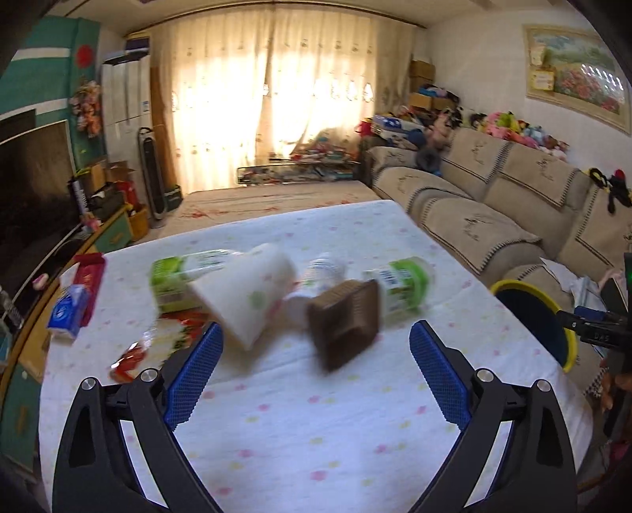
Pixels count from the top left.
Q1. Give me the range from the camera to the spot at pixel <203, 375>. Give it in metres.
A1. 0.085

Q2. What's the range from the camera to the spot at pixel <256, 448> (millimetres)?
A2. 134

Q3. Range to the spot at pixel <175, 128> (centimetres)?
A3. 204.2

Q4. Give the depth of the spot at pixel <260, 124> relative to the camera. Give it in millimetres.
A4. 2300

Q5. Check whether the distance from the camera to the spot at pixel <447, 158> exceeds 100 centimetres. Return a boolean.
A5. true

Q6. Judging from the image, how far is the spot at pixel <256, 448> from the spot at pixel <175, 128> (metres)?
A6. 2.874

